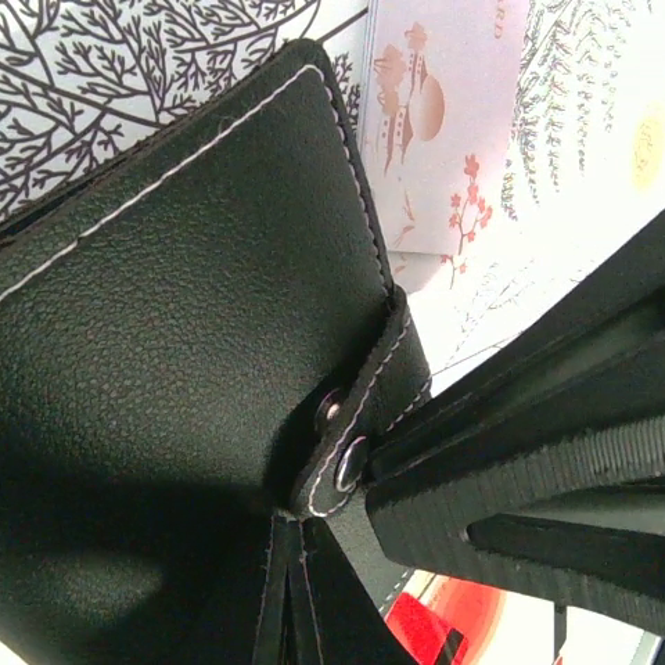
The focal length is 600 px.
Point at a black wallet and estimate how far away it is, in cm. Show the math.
Position in the image: (68, 394)
Edges: (22, 212), (262, 609)
Size in the image = √((262 - 22)² + (609 - 212)²) = 464 px
Real size ≈ 5.3 cm
Distance from the camera = focal length · real size / size in the image = 600 · 5.3 / 464 = 6.9 cm
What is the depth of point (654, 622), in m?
0.089
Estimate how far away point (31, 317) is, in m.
0.063
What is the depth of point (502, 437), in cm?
8.6
